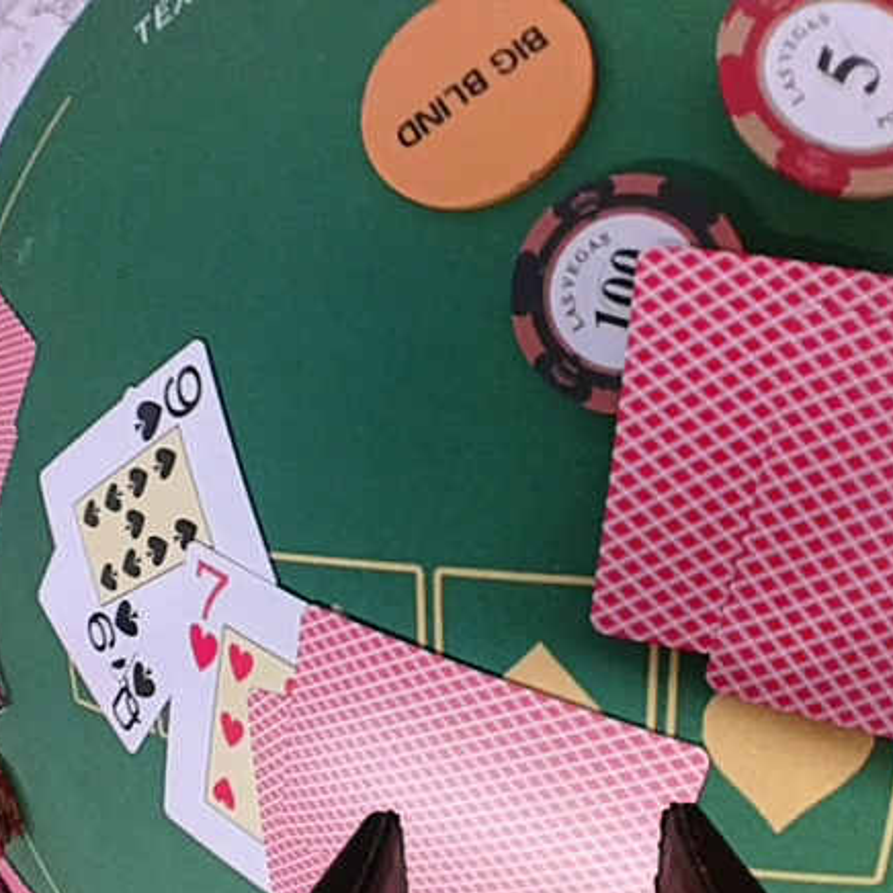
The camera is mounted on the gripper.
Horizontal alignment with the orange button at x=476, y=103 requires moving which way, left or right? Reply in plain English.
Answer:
Horizontally, the orange button at x=476, y=103 is offset from the gripper to the left.
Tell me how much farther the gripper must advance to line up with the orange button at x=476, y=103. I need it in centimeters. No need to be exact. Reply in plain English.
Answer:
Counting only the direction the gripper points, the orange button at x=476, y=103 is ahead of the jaw tips by 8 cm.
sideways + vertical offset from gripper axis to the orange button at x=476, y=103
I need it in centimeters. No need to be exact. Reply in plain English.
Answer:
The in-plane displacement from the gripper axis to the orange button at x=476, y=103 amounts to 1 cm left and 10 cm up.
